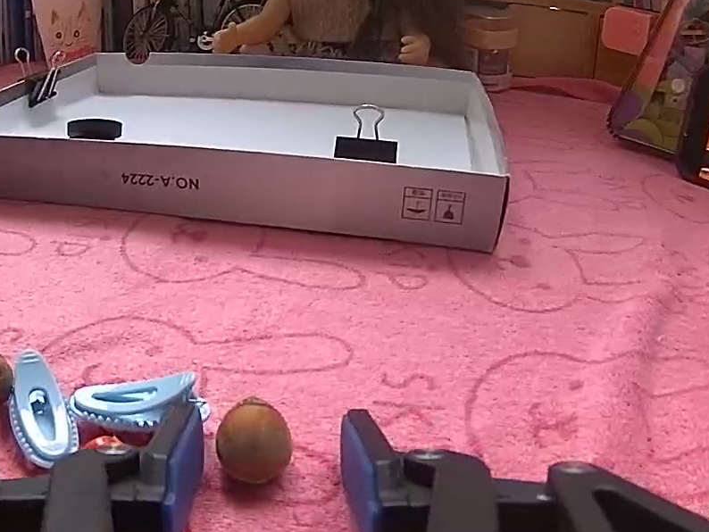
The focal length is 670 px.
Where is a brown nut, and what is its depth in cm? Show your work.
Position in the image: (253, 438)
Opposite edges: (238, 403), (269, 484)
Apparent span = sqrt((269 - 238)^2 + (484 - 403)^2) = 87 px
Actual span: about 2.2 cm
Depth = focal length * actual span / apparent span = 670 * 2.2 / 87 = 16.9 cm
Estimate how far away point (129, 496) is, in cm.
9.2
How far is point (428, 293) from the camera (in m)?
0.249
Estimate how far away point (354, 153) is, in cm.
34.2
